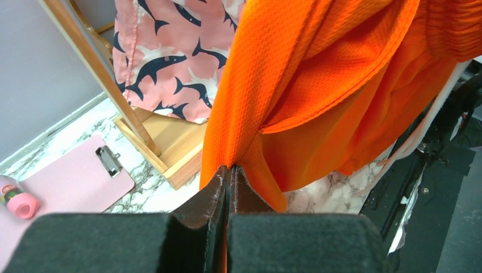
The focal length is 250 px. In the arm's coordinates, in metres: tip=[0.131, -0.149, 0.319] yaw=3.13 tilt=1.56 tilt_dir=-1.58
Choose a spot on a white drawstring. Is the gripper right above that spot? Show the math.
White drawstring: at (459, 69)
Where the gripper would land: (231, 170)
Error right in the picture ≈ 0.198 m
Error up in the picture ≈ 0.101 m
Picture right, in the arm's axes = (cos(yaw), sin(yaw)) = (cos(3.13), sin(3.13)) = (-1.000, 0.012)
Picture up, in the arm's axes = (-sin(yaw), cos(yaw)) = (-0.012, -1.000)
Move = error right × picture right + error up × picture up = 0.198 × (-1.000, 0.012) + 0.101 × (-0.012, -1.000) = (-0.199, -0.099) m
Target = tip + move = (0.131, -0.149) + (-0.199, -0.099) = (-0.068, -0.248) m
Length of the move = √((-0.199)² + (-0.099)²) = 0.222 m
Lined up (within 0.02 m)? 0.222 ≥ 0.02, so no
